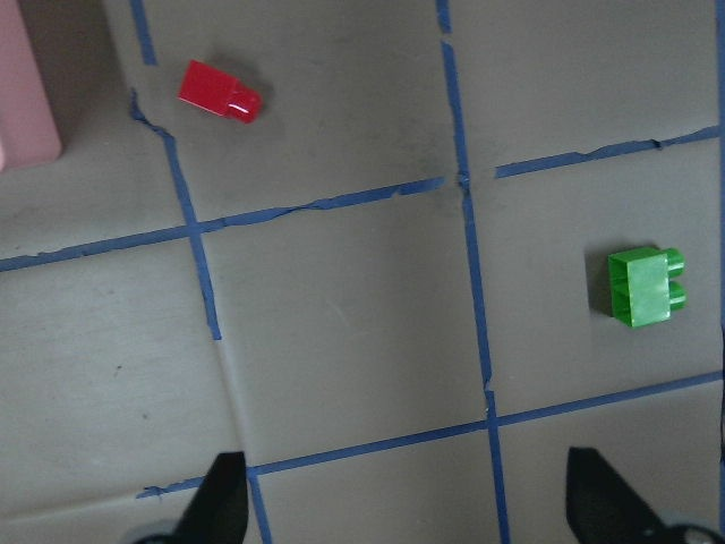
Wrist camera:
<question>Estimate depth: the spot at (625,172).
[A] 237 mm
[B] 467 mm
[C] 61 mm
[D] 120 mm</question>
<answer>[B] 467 mm</answer>
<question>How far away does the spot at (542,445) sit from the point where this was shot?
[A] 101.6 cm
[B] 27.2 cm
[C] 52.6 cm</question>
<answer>[C] 52.6 cm</answer>
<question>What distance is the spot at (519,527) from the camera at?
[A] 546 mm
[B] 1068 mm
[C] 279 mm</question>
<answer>[A] 546 mm</answer>
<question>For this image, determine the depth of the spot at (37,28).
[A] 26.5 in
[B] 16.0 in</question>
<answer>[B] 16.0 in</answer>
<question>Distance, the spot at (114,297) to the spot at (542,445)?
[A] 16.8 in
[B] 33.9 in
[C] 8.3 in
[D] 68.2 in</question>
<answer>[A] 16.8 in</answer>
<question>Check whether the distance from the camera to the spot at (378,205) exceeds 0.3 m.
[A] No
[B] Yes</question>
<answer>[B] Yes</answer>
